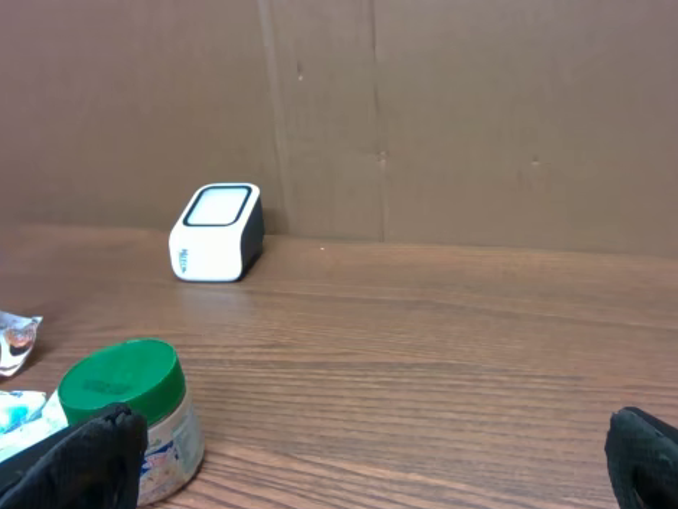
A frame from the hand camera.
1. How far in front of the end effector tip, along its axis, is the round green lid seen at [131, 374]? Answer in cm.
about 15.0 cm
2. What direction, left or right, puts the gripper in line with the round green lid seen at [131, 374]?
left
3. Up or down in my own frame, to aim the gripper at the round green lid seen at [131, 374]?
down
